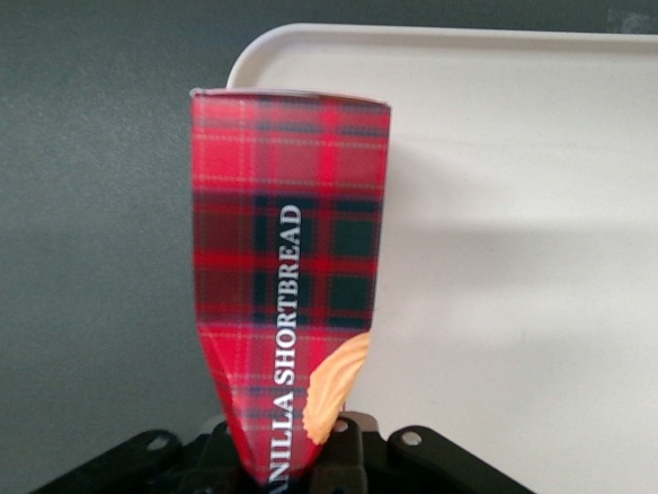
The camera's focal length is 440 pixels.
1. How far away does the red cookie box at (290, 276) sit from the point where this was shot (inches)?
4.1 inches
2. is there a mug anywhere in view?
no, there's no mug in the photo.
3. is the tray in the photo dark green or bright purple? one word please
white
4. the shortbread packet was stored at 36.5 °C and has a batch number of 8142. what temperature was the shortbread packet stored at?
36.5 °C
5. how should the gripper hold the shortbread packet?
grip it gently so the packet doesn't get crushed and the biscuits inside don't break.
